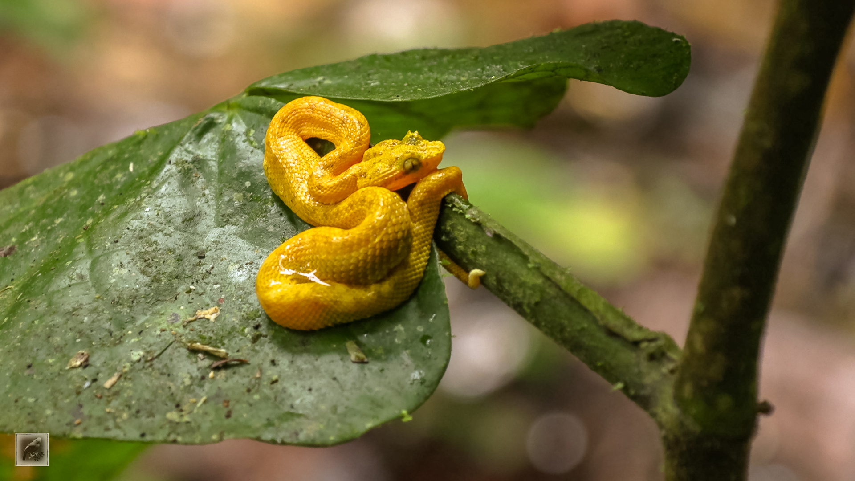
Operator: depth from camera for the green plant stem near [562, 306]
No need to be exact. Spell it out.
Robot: Nineteen centimetres
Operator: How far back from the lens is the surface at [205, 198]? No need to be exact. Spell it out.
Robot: Twenty-three centimetres
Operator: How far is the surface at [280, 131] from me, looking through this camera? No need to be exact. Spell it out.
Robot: Twenty-four centimetres
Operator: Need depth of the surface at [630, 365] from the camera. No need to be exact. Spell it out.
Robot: Eighteen centimetres
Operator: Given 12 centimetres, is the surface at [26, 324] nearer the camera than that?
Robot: No
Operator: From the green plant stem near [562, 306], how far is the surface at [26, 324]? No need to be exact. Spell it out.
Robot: Eighteen centimetres
